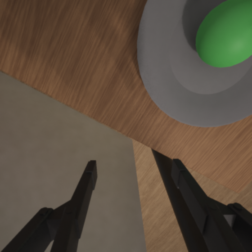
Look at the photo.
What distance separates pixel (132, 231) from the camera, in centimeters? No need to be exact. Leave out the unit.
50
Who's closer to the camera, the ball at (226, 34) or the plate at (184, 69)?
ball
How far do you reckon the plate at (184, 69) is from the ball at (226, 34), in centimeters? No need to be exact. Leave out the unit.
7
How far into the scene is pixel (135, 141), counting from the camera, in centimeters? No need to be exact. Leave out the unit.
125
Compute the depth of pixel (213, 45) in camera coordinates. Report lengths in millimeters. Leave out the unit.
155
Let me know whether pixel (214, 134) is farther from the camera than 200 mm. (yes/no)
yes
